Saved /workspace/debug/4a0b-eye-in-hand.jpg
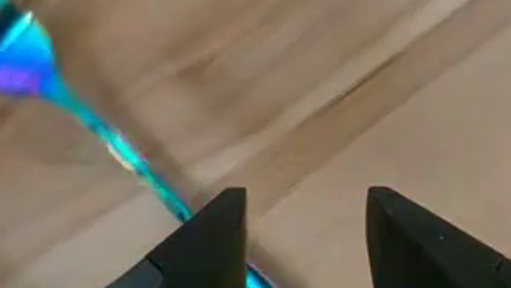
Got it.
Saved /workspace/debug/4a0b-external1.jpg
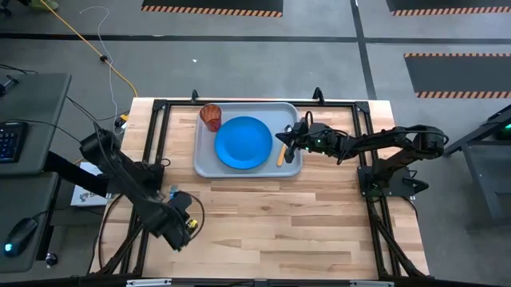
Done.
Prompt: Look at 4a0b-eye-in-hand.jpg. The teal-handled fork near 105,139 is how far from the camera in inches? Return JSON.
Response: {"estimate_in": 7.0}

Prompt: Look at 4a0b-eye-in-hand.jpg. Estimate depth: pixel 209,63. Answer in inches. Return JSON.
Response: {"estimate_in": 6.7}

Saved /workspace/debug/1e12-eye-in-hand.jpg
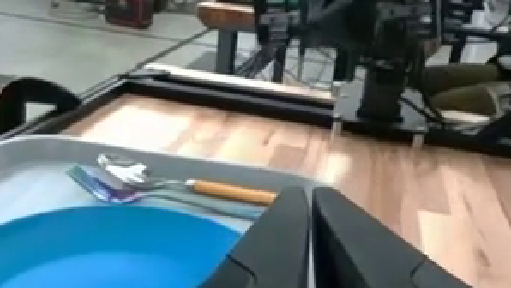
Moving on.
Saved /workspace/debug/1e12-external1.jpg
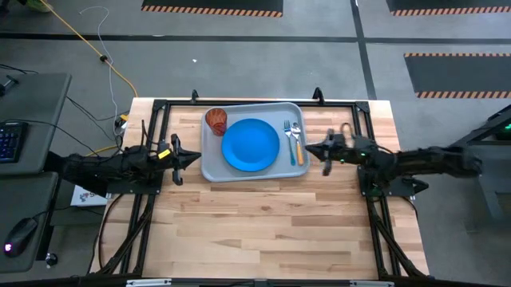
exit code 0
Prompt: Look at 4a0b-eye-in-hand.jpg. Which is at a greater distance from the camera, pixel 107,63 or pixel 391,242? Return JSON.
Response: {"estimate": "pixel 107,63"}

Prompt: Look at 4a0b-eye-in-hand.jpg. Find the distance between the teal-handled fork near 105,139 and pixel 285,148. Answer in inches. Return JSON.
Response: {"estimate_in": 2.3}

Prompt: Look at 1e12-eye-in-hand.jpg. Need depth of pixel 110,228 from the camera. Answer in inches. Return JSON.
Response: {"estimate_in": 17.7}

